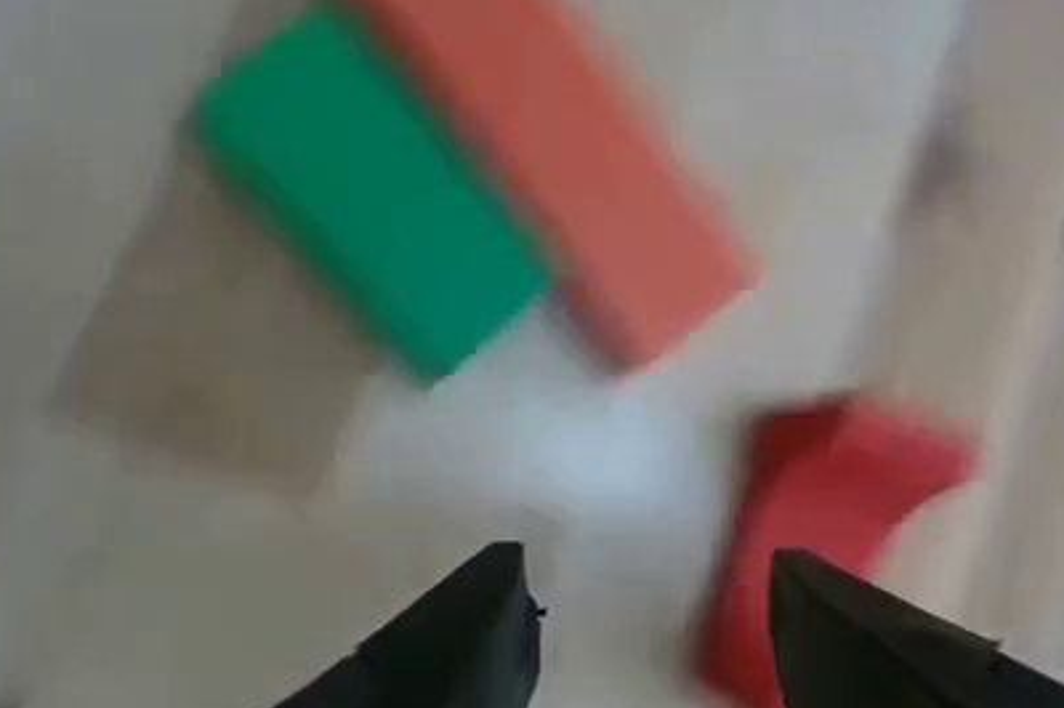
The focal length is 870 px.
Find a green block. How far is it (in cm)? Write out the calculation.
Pixel: (333, 150)
Endpoints: (251, 55), (492, 333)
Size in the image = √((492 - 251)² + (333 - 55)²) = 368 px
Real size ≈ 6.0 cm
Distance = focal length · real size / size in the image = 870 · 6.0 / 368 = 14.2 cm
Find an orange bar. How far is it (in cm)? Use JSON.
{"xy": [464, 11], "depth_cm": 14.9}
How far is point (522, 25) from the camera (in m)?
0.152
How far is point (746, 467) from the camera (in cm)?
17.6
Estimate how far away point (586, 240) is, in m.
0.154
